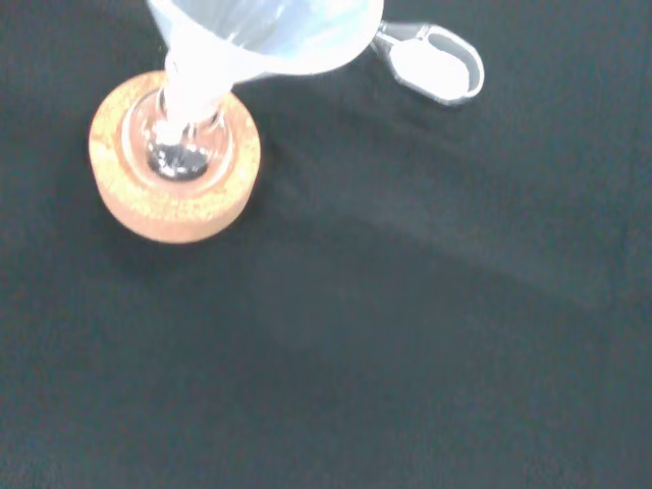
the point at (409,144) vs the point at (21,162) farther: point at (409,144)
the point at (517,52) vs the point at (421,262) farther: point at (517,52)
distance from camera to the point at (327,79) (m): 0.359
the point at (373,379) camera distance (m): 0.317
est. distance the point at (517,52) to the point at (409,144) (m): 0.105
